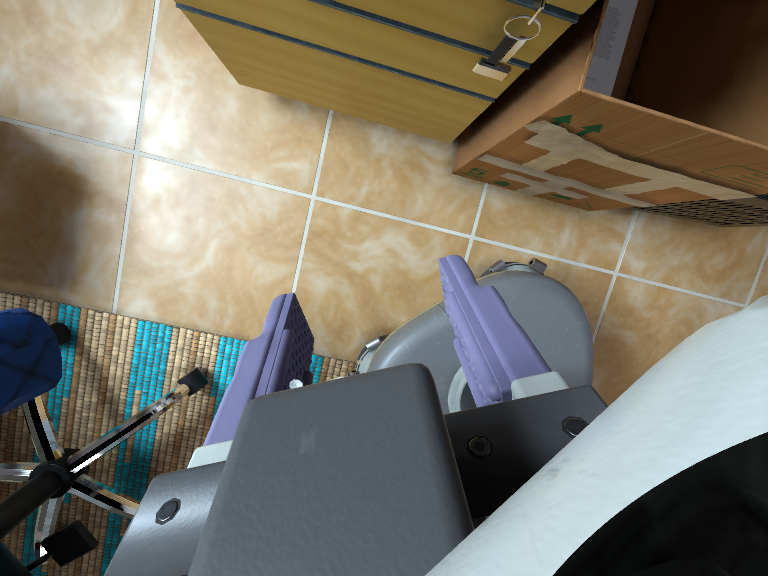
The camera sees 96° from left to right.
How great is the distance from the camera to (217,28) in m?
0.524

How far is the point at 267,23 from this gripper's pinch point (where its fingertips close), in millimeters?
513

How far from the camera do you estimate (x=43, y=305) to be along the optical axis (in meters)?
0.836

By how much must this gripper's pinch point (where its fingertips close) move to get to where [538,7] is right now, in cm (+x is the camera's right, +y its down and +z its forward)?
(13.5, -24.1, 13.2)

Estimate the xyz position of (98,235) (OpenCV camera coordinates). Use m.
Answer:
(-0.683, -0.126, 0.826)

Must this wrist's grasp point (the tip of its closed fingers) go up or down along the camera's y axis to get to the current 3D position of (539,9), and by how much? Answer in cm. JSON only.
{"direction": "up", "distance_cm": 23.8}

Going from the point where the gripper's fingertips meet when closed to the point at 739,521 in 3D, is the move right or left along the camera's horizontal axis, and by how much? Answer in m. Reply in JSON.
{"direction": "right", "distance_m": 0.051}

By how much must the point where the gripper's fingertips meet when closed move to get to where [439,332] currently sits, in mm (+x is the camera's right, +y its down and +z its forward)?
(111, 79, 500)

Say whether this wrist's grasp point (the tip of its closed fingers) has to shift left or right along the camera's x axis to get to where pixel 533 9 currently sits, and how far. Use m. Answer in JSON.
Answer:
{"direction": "right", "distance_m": 0.135}

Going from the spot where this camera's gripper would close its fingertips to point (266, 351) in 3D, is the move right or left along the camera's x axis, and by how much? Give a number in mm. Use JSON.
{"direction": "left", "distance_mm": 35}

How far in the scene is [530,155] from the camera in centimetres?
60.0

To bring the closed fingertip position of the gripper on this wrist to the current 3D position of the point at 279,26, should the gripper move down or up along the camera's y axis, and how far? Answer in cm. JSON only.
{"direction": "up", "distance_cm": 36.7}

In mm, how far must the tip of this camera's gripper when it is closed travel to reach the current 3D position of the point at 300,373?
45

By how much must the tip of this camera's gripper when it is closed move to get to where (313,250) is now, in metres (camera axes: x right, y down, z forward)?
(-0.172, -0.100, 0.712)

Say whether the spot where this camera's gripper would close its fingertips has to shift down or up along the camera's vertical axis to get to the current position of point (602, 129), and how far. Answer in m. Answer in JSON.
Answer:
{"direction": "up", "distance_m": 0.209}

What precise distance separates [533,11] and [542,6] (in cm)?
1.7

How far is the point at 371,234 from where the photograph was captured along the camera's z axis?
0.875m

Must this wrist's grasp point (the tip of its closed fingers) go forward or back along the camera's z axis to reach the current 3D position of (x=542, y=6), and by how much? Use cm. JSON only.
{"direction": "forward", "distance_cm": 12.7}
